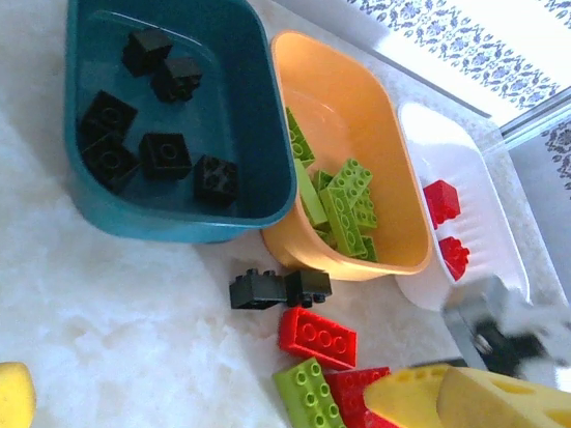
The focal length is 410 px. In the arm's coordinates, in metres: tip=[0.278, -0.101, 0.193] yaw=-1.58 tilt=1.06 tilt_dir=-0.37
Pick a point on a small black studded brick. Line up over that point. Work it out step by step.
Small black studded brick: pixel (215, 176)
Going straight down, the gripper lands at: (65, 426)
Gap right in the picture ~ 0.073 m
Gap up in the picture ~ 0.185 m
Picture right, in the arm's axes = (cos(yaw), sin(yaw)) = (cos(-1.58), sin(-1.58)) = (-0.009, -1.000)
Picture up, in the arm's axes = (-sin(yaw), cos(yaw)) = (1.000, -0.009)
Move = gap right * picture right + gap up * picture up = 0.073 * (-0.009, -1.000) + 0.185 * (1.000, -0.009) = (0.184, -0.075) m
New position = tip + move = (0.278, -0.101) + (0.184, -0.075) = (0.462, -0.176) m
Distance to move = sqrt(0.184**2 + (-0.075)**2) = 0.199 m
Lined up to begin with (within 0.02 m)? 0.199 >= 0.02, so no
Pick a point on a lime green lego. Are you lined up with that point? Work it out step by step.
Lime green lego: pixel (303, 387)
Going straight down, the gripper lands at: (65, 426)
Gap right in the picture ~ 0.160 m
Gap up in the picture ~ 0.032 m
Picture right, in the arm's axes = (cos(yaw), sin(yaw)) = (cos(-1.58), sin(-1.58)) = (-0.009, -1.000)
Picture up, in the arm's axes = (-sin(yaw), cos(yaw)) = (1.000, -0.009)
Move = gap right * picture right + gap up * picture up = 0.160 * (-0.009, -1.000) + 0.032 * (1.000, -0.009) = (0.031, -0.160) m
New position = tip + move = (0.278, -0.101) + (0.031, -0.160) = (0.309, -0.261) m
Distance to move = sqrt(0.031**2 + (-0.160)**2) = 0.163 m
Lined up (within 0.02 m)? 0.163 >= 0.02, so no
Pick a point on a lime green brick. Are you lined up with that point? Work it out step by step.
Lime green brick: pixel (335, 200)
Going straight down, the gripper lands at: (65, 426)
Gap right in the picture ~ 0.184 m
Gap up in the picture ~ 0.190 m
Picture right, in the arm's axes = (cos(yaw), sin(yaw)) = (cos(-1.58), sin(-1.58)) = (-0.009, -1.000)
Picture up, in the arm's axes = (-sin(yaw), cos(yaw)) = (1.000, -0.009)
Move = gap right * picture right + gap up * picture up = 0.184 * (-0.009, -1.000) + 0.190 * (1.000, -0.009) = (0.188, -0.186) m
New position = tip + move = (0.278, -0.101) + (0.188, -0.186) = (0.466, -0.287) m
Distance to move = sqrt(0.188**2 + (-0.186)**2) = 0.264 m
Lined up (within 0.02 m)? 0.264 >= 0.02, so no
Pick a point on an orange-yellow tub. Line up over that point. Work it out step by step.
Orange-yellow tub: pixel (339, 104)
Going straight down, the gripper lands at: (65, 426)
Gap right in the picture ~ 0.231 m
Gap up in the picture ~ 0.350 m
Picture right, in the arm's axes = (cos(yaw), sin(yaw)) = (cos(-1.58), sin(-1.58)) = (-0.009, -1.000)
Picture up, in the arm's axes = (-sin(yaw), cos(yaw)) = (1.000, -0.009)
Move = gap right * picture right + gap up * picture up = 0.231 * (-0.009, -1.000) + 0.350 * (1.000, -0.009) = (0.348, -0.234) m
New position = tip + move = (0.278, -0.101) + (0.348, -0.234) = (0.626, -0.335) m
Distance to move = sqrt(0.348**2 + (-0.234)**2) = 0.419 m
Lined up to begin with (within 0.02 m)? 0.419 >= 0.02, so no
